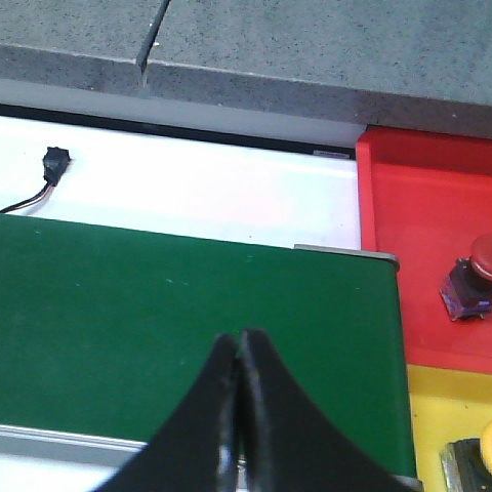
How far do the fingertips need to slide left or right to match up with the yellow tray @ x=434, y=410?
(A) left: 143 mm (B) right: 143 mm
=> B
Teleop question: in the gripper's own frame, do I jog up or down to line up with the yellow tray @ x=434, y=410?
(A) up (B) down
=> B
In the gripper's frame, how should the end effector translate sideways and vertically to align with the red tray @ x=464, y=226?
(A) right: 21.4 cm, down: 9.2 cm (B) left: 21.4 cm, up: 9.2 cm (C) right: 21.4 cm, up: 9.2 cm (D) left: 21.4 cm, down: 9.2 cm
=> A
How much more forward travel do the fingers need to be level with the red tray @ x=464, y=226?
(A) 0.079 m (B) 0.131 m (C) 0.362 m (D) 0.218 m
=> C
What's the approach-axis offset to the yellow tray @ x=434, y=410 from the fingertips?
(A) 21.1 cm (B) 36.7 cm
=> A
